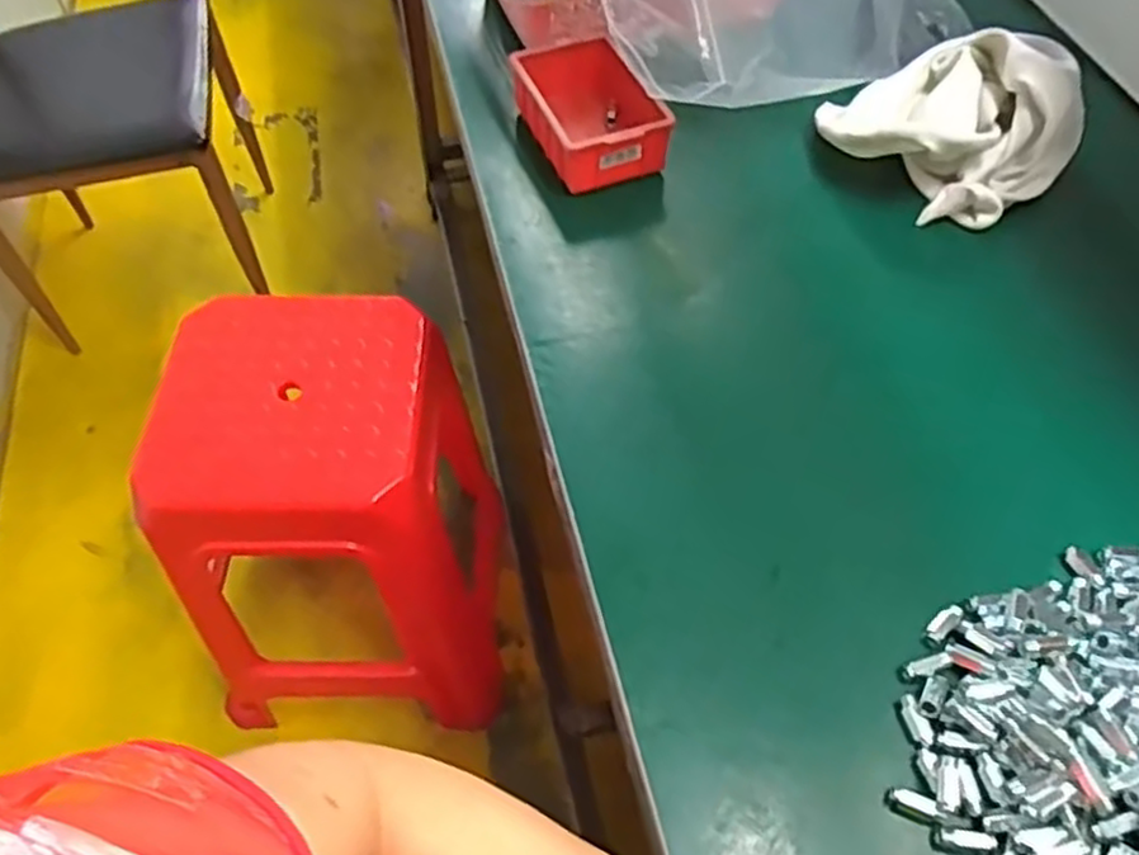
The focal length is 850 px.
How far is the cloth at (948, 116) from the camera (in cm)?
71.2
